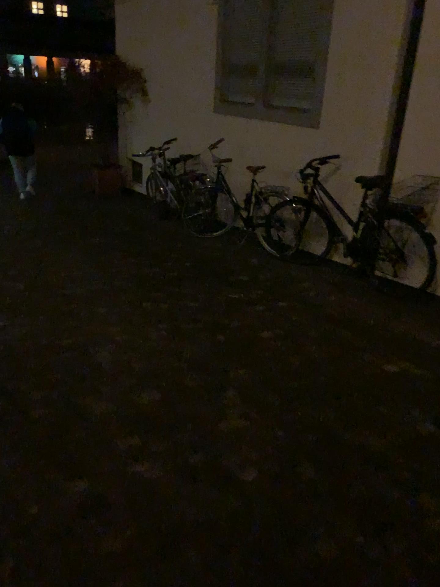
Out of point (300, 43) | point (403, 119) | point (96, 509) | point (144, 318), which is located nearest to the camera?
point (96, 509)

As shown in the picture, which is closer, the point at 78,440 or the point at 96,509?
the point at 96,509

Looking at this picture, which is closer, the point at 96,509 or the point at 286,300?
the point at 96,509

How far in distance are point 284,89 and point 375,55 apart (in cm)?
106

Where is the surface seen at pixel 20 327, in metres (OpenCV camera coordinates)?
(-1.28, 0.26, 3.13)

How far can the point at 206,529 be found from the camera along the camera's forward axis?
5.36 ft

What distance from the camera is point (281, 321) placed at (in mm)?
3439

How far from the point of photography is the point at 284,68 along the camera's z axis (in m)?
4.70

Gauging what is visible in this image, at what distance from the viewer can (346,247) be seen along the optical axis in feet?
14.9

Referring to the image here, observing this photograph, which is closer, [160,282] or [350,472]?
[350,472]

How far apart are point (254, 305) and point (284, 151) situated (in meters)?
2.01

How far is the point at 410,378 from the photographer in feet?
8.84

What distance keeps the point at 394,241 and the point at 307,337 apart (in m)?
1.49

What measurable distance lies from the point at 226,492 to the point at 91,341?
4.94 feet

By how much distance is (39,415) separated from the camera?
222cm

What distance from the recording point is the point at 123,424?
2.19 meters

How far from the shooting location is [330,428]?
220 cm

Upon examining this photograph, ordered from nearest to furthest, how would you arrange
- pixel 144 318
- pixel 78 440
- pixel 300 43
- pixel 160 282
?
pixel 78 440 < pixel 144 318 < pixel 160 282 < pixel 300 43

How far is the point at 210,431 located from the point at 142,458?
0.35 meters

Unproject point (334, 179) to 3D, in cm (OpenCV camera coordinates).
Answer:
(107, -101, 451)

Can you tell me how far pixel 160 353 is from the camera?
9.46 feet

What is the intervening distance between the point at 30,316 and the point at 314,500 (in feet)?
7.65

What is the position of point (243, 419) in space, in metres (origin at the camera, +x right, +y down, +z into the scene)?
(0.11, 0.62, 2.26)
